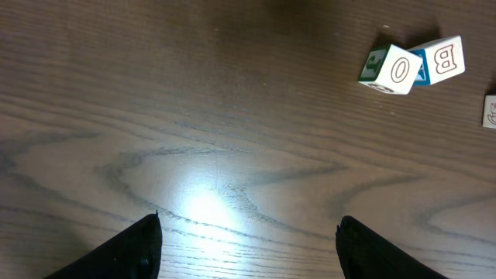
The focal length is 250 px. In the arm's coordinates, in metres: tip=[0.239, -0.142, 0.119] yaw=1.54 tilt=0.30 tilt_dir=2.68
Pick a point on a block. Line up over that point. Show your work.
Block: at (391, 67)
Where the gripper would land: (229, 151)
Error right in the image ≈ 0.122 m
Error up in the image ≈ 0.072 m
Image right, in the arm's axes = (cos(yaw), sin(yaw)) = (cos(1.54), sin(1.54)) = (0.031, 1.000)
Image up, in the arm's axes = (-sin(yaw), cos(yaw)) = (-1.000, 0.031)
Move = error right × image right + error up × image up = 0.122 × (0.031, 1.000) + 0.072 × (-1.000, 0.031) = (-0.068, 0.124) m
Goal = tip + move = (0.239, -0.142) + (-0.068, 0.124) = (0.171, -0.018) m
Distance to move = √((-0.068)² + 0.124²) = 0.141 m
Already lined up (within 0.02 m)? 0.141 ≥ 0.02, so no
